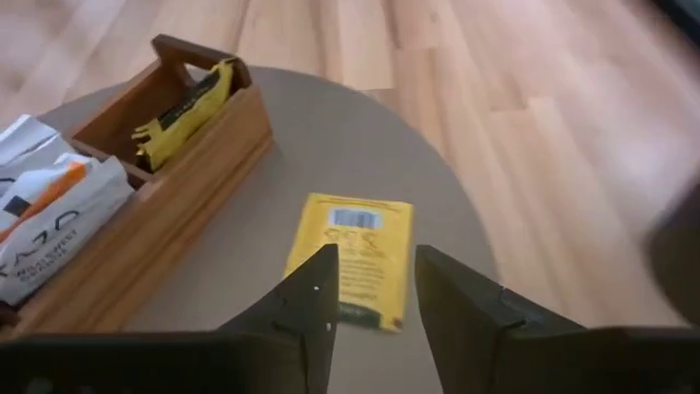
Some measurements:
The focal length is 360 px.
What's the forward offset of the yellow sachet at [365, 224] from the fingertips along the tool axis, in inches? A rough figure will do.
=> 4in
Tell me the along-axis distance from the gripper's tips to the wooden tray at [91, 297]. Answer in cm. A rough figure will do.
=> 3cm
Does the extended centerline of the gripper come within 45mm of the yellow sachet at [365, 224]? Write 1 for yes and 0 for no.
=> 1
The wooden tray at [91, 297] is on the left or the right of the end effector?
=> left
